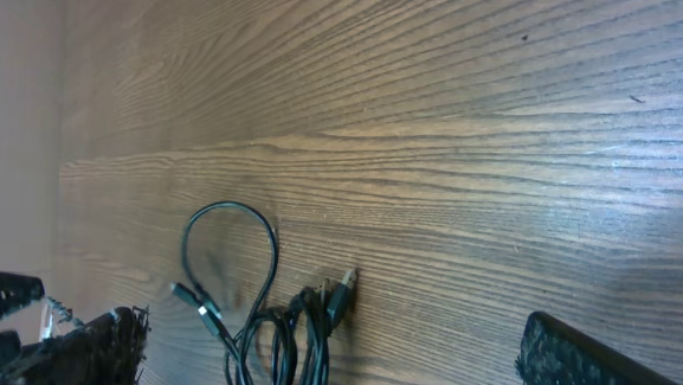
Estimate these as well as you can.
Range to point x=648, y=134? about 178 millimetres
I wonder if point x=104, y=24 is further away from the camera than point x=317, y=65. yes
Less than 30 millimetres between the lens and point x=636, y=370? no
